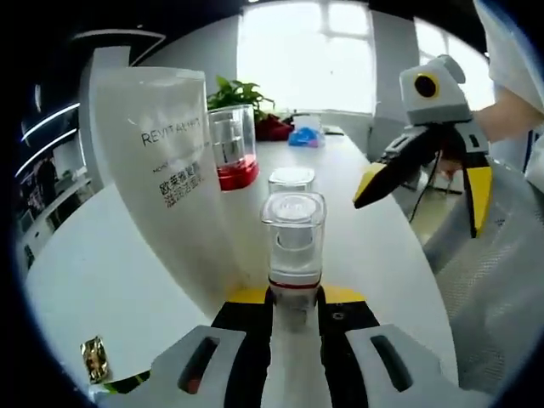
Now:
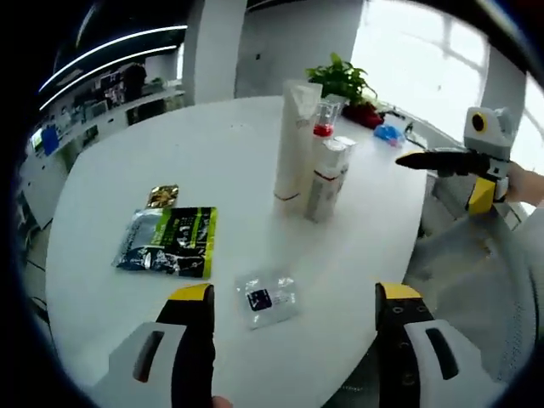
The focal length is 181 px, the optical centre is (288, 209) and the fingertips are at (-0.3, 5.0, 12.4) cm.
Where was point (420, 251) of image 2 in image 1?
[433, 257]
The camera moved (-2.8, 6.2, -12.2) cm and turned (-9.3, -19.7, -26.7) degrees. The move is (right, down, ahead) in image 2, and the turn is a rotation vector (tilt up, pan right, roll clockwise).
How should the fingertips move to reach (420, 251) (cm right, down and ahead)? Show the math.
Same point in image 1: (433, 257)
Lens distortion: large, but it mostly cancels out here
With the camera's turn undone = (433, 257) rotated by (9.3, 19.7, 26.7) degrees = (507, 335)
Disparity in x = 507 - 420 = 87 px
Pixels from centre = 507 - 288 = 219 px
Depth = (focal length × move right - pixels from centre × move ahead) / disparity = (181 × (-2.8) - 219 × (-12.2)) / 87 = (-506.8 - (-2671.8)) / 87 = 2165 / 87 = 24.9 cm
Right of the camera ≈ 23.1 cm
Down from the camera ≈ 7.3 cm
From the fingertips = (right, down, depth) - fingertips = (23.1, 7.3, 24.9) - (-0.3, 5.0, 12.4) = (23.4, 2.3, 12.5) cm
Is that point where the fingertips would close? no
